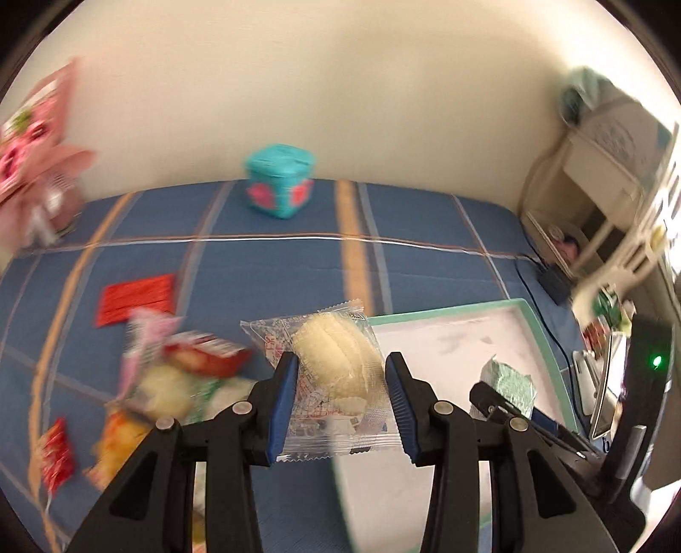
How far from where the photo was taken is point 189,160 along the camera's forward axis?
39.1 centimetres

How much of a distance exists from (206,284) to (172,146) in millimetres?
322

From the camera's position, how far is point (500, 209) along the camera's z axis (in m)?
0.498

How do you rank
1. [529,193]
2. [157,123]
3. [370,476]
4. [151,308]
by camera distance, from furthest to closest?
[529,193], [157,123], [151,308], [370,476]

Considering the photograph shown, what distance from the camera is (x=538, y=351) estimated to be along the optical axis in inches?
10.65

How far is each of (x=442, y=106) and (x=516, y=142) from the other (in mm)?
201

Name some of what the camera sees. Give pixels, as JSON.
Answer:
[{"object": "clear-wrapped pale bun", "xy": [339, 362]}]

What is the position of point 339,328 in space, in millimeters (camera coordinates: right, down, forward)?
(0, 18, 133)

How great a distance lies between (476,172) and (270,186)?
0.429 meters

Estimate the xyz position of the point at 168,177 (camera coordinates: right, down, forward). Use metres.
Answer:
(-0.341, -0.230, 0.402)

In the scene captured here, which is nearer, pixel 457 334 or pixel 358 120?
pixel 457 334

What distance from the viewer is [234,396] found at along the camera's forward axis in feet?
0.647

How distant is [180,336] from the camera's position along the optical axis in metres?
0.200

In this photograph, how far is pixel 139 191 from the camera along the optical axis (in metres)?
0.369

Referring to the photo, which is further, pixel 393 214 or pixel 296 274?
pixel 393 214

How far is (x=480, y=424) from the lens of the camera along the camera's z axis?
6.7cm

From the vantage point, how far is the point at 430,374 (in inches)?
9.82

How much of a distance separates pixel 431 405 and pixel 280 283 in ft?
0.785
